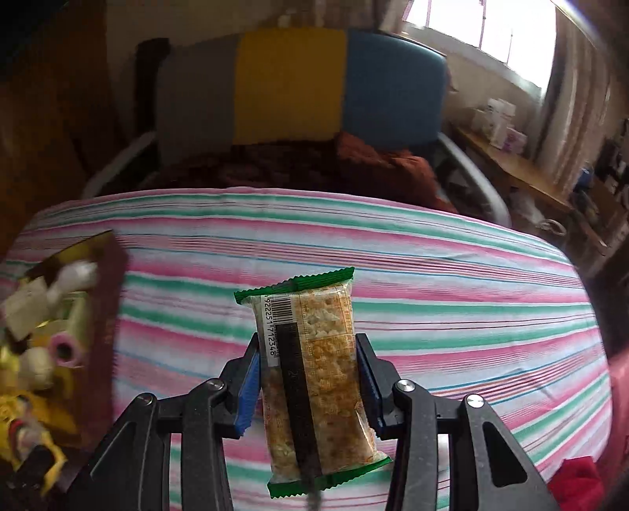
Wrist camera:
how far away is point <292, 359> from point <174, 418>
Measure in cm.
5.7 cm
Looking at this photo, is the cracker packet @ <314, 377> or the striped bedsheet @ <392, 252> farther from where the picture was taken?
The striped bedsheet
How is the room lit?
Dim, with bright daylight from the upper right
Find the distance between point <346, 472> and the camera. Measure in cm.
8.3 cm
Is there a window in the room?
Yes, there is a bright window at the upper right.
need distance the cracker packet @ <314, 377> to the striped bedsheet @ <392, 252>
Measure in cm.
25.2 cm
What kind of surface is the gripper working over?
A table covered with a striped cloth
